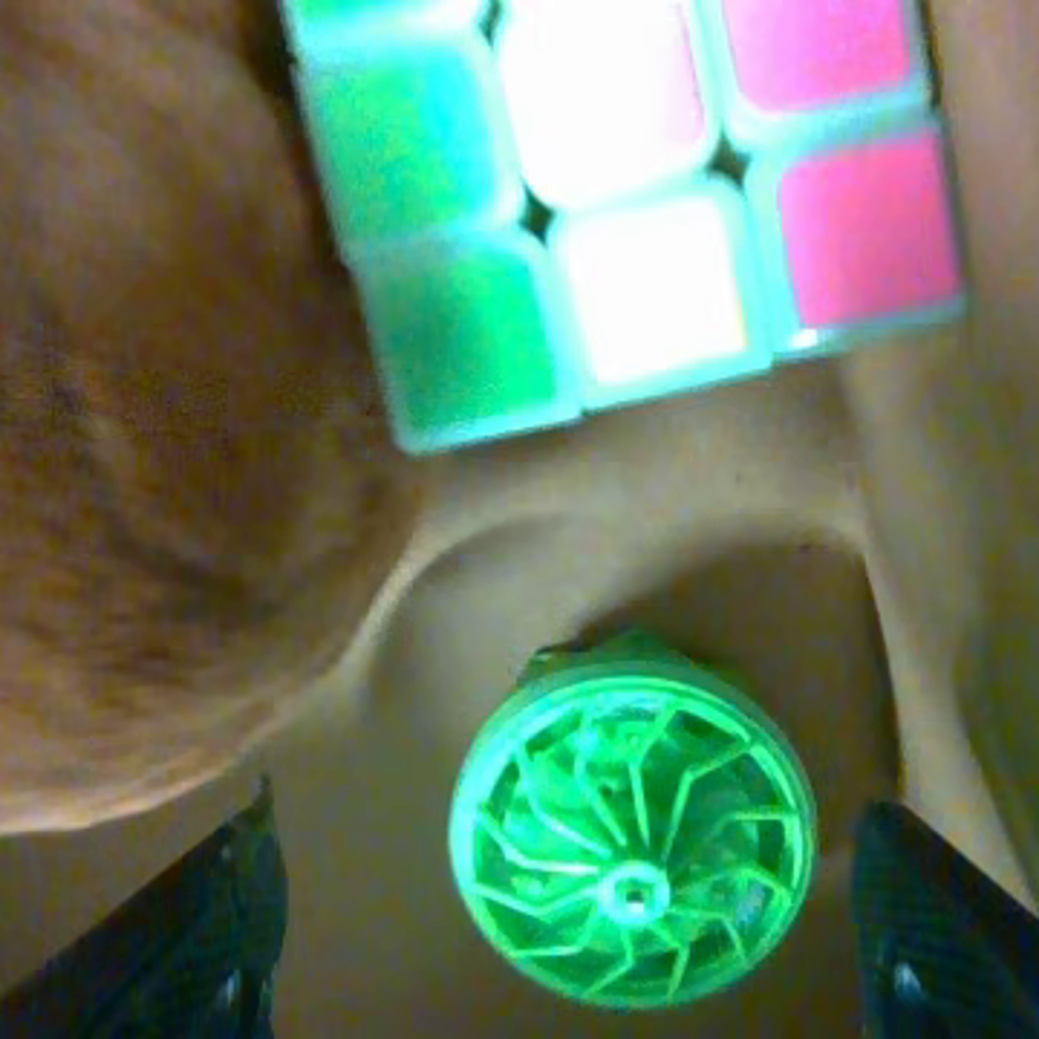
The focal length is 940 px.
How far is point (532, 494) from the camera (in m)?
0.15
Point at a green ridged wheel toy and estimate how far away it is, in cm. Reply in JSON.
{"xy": [630, 818], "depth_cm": 12.6}
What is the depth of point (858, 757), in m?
0.15
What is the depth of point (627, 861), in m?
0.12
